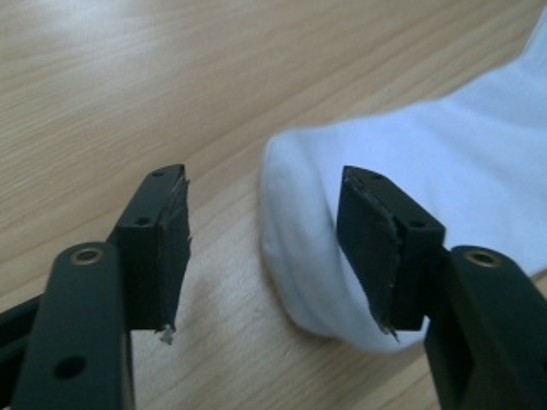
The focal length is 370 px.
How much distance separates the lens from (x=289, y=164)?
0.151 metres

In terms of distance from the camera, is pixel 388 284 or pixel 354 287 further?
pixel 354 287

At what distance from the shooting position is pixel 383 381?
0.414ft

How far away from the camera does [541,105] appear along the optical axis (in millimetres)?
193

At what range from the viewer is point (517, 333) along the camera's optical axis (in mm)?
58

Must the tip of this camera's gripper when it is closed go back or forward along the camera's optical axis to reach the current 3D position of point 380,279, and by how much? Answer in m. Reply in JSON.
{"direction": "back", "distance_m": 0.024}

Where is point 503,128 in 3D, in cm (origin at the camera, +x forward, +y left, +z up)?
(18.3, -10.7, 3.6)

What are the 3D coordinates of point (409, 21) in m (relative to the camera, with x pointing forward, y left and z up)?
(0.218, -0.077, 0.105)

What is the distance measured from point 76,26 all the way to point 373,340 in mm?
216

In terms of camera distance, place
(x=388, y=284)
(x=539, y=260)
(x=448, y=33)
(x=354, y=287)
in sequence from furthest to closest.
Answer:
1. (x=448, y=33)
2. (x=539, y=260)
3. (x=354, y=287)
4. (x=388, y=284)

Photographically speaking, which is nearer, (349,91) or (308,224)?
(308,224)

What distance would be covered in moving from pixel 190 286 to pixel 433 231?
0.288 ft

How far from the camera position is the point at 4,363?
0.192 ft

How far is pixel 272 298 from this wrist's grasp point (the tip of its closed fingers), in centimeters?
3.7

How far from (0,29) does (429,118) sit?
0.233 m

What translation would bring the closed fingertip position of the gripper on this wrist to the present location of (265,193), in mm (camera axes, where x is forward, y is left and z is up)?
(38, 3, 6)

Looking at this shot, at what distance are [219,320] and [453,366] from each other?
8.0 centimetres

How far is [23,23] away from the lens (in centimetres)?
19.6

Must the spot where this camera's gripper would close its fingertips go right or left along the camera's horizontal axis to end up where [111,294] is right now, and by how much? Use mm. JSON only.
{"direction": "left", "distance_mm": 28}

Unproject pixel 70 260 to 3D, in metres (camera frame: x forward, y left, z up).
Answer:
(0.070, 0.040, -0.011)

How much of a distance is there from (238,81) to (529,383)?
168 mm

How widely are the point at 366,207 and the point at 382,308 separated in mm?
24

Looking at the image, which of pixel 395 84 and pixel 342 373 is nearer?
pixel 342 373

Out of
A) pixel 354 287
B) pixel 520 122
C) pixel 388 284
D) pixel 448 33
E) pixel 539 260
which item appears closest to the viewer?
pixel 388 284

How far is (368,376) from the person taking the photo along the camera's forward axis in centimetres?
12.7

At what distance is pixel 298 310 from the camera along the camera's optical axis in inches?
4.96

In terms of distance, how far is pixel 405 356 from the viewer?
0.131 m
